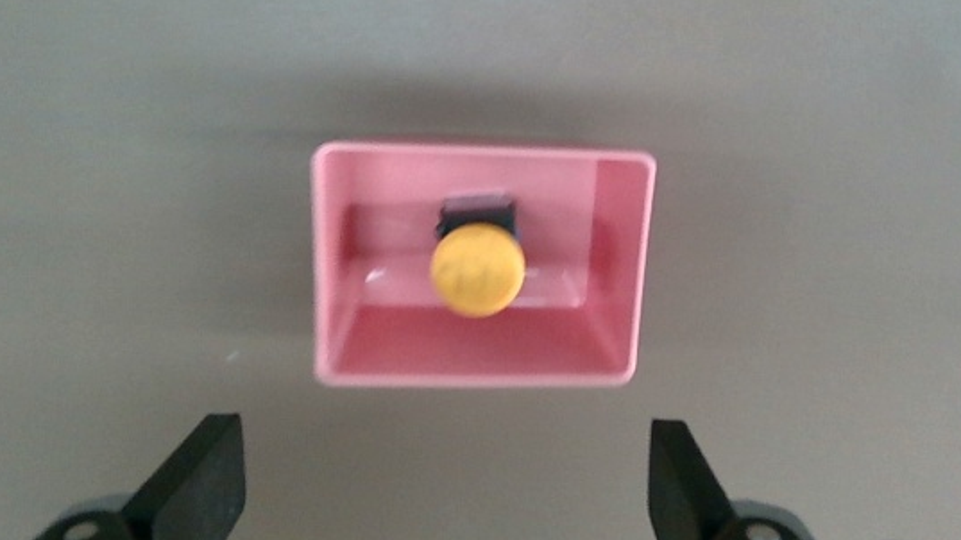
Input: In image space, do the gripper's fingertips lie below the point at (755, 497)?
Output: no
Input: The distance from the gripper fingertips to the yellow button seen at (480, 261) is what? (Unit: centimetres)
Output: 12.6 centimetres
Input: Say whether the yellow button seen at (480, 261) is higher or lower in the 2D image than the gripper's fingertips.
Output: higher
